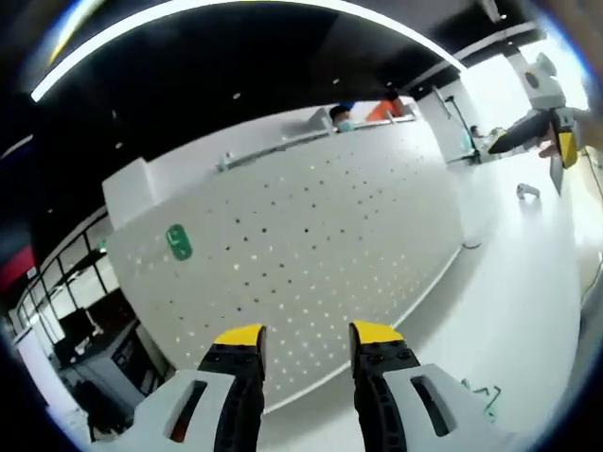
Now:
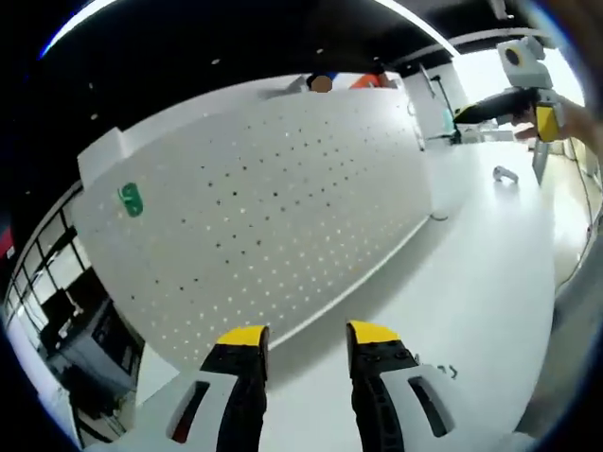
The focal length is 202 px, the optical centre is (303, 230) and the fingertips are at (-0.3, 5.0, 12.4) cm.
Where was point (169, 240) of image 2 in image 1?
[198, 279]
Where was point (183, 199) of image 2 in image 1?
[213, 237]
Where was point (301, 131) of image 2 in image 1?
[328, 164]
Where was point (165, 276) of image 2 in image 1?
[190, 313]
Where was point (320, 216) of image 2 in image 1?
[352, 251]
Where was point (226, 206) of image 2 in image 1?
[255, 244]
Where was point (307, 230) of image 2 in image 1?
[339, 266]
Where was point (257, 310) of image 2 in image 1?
[286, 350]
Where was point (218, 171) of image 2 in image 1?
[246, 208]
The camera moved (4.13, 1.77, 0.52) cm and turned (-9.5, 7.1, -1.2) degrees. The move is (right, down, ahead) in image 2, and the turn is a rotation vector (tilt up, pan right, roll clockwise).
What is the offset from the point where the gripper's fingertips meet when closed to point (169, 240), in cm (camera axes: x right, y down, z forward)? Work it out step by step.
Same point in image 1: (198, 279)
Lens distortion: too large to triangulate
Depth by eye ~ 21.5 cm
Right of the camera ~ -17.0 cm
Down from the camera ~ 1.3 cm
From the fingertips = (right, down, depth) - fingertips = (-17.0, 1.3, 21.5) - (-0.3, 5.0, 12.4) = (-16.7, -3.7, 9.1) cm
Is that point where the fingertips would close? no
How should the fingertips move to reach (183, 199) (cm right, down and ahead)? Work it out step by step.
Same point in image 1: (213, 237)
Lens distortion: too large to triangulate
Depth by eye ~ 21.8 cm
Right of the camera ~ -15.1 cm
Down from the camera ~ -4.0 cm
From the fingertips = (right, down, depth) - fingertips = (-15.1, -4.0, 21.8) - (-0.3, 5.0, 12.4) = (-14.8, -9.0, 9.4) cm
Is that point where the fingertips would close? no
